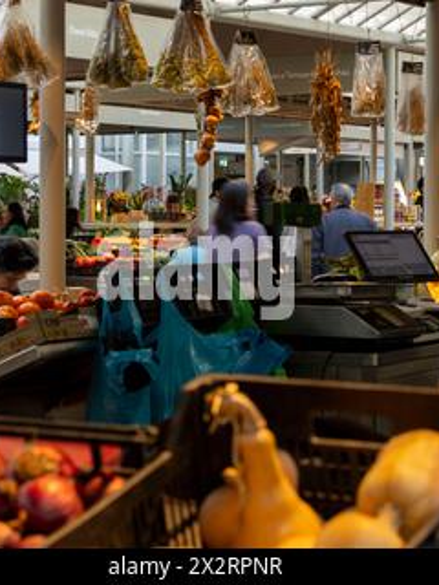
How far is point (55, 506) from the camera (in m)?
2.031
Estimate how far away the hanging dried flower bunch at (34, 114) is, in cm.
1126.6
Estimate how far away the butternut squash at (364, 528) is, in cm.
191.2
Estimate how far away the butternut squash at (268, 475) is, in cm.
204.5
